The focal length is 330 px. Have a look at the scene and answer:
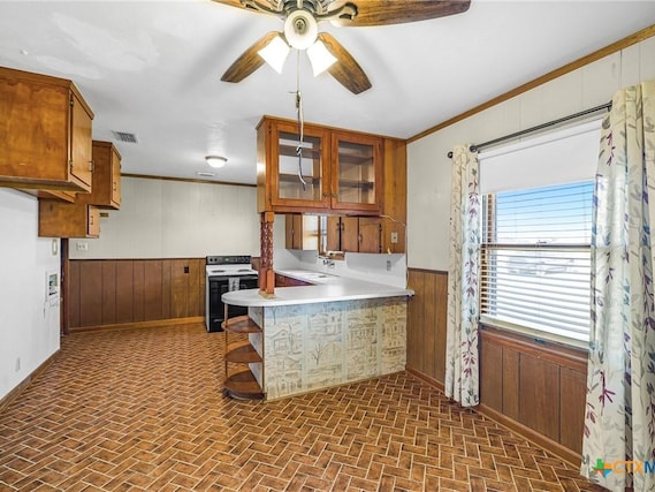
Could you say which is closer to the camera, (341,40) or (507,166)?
(341,40)

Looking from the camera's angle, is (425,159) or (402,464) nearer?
(402,464)

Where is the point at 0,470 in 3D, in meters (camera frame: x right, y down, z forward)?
(-2.08, 1.43, 2.05)

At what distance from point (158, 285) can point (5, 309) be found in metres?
2.86

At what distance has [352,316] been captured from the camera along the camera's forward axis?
133 inches

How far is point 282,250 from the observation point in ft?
22.1

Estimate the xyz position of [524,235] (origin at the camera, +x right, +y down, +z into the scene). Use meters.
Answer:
(1.51, -0.08, 2.54)

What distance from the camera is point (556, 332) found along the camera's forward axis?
2.30 meters

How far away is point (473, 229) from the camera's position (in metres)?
2.80

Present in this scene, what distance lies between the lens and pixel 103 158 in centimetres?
379

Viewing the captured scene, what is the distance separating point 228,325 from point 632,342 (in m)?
2.93

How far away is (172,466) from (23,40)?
272 centimetres

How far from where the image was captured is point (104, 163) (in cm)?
380

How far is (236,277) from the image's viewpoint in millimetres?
5472

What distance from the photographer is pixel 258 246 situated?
6.52 meters

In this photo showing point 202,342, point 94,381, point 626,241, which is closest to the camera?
point 626,241

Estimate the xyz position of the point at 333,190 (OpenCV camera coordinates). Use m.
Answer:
(0.06, -0.55, 3.28)

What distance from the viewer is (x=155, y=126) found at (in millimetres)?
3273

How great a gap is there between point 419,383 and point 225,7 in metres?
3.47

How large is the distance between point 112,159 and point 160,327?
9.64ft

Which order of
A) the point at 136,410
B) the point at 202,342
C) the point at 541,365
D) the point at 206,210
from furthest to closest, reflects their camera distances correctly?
the point at 206,210 > the point at 202,342 > the point at 136,410 > the point at 541,365

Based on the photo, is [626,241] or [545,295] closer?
[626,241]

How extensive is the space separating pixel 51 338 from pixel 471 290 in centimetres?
467
